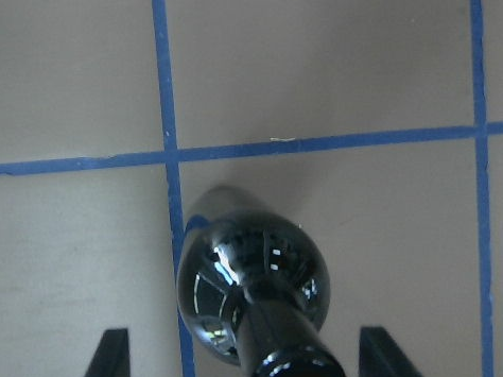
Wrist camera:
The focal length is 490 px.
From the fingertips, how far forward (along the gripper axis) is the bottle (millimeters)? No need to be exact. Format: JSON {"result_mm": 54}
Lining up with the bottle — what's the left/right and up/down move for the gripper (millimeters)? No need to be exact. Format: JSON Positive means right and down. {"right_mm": 8, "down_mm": -9}
